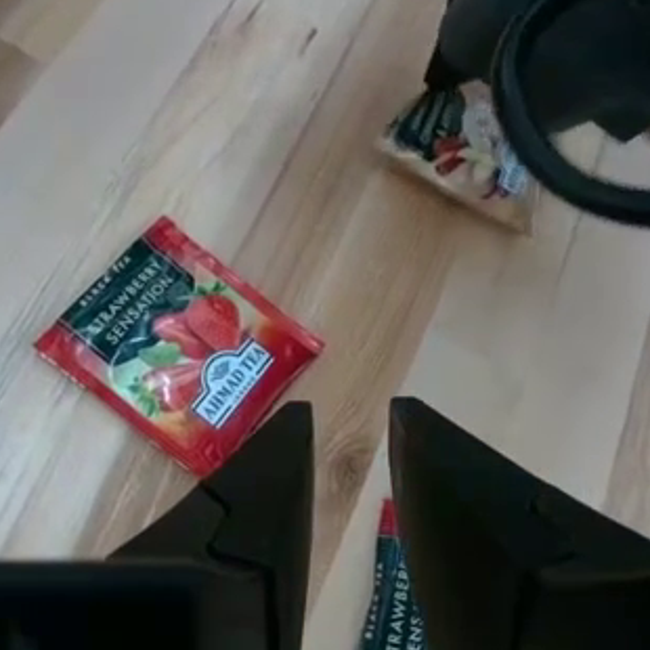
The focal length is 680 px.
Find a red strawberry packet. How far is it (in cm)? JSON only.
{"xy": [177, 347], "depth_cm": 23.3}
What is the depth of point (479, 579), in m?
0.07
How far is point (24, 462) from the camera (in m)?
0.21
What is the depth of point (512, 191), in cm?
28.6
